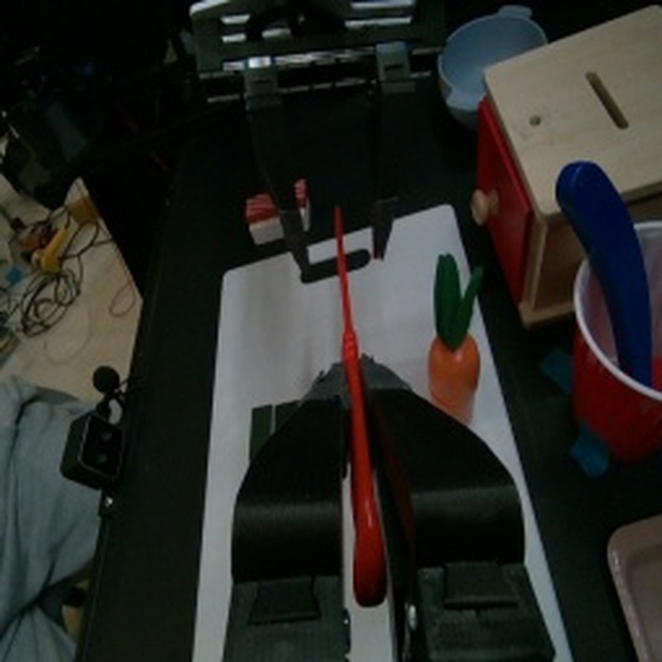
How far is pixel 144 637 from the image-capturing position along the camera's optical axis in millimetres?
333

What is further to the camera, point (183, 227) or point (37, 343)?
point (37, 343)

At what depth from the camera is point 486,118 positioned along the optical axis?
1.155 feet

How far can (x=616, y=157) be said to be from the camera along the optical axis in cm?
28.9

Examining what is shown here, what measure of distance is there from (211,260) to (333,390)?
1.432ft

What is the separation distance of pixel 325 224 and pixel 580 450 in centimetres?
31.2

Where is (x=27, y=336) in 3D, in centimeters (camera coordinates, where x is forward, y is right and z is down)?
(166.0, -124.2, 1.6)

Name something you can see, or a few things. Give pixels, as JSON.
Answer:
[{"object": "knife", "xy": [346, 364]}]

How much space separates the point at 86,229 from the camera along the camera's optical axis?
1902 millimetres

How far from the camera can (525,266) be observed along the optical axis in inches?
13.30

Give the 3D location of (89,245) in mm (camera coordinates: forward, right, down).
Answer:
(1840, -1093, -291)

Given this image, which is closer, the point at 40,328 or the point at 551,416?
the point at 551,416

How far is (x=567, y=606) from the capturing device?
0.890 ft

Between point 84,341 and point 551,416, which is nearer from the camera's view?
point 551,416

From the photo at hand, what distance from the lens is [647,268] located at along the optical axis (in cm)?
27.2

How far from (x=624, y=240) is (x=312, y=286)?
0.941ft

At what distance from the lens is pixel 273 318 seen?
44.6cm

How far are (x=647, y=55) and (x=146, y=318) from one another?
0.53 m
